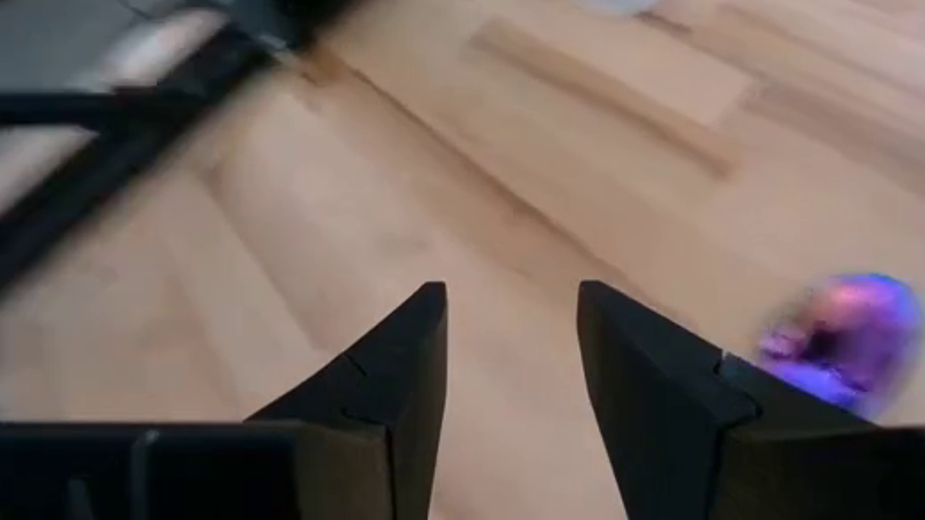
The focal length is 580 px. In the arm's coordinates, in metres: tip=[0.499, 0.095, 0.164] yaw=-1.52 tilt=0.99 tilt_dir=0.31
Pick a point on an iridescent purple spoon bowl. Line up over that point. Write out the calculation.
Iridescent purple spoon bowl: pixel (842, 332)
Spot straight below the gripper: (643, 455)
Gap right in the picture: about 0.082 m
Gap up in the picture: about 0.034 m
Picture right, in the arm's axes = (cos(yaw), sin(yaw)) = (cos(-1.52), sin(-1.52)) = (0.051, -0.999)
Picture up, in the arm's axes = (-sin(yaw), cos(yaw)) = (0.999, 0.051)
Move = gap right * picture right + gap up * picture up = 0.082 * (0.051, -0.999) + 0.034 * (0.999, 0.051) = (0.038, -0.080) m
Target = tip + move = (0.499, 0.095) + (0.038, -0.080) = (0.537, 0.015) m
Length of the move = sqrt(0.038^2 + (-0.080)^2) = 0.089 m
Lined up already (within 0.02 m)? 0.089 >= 0.02, so no
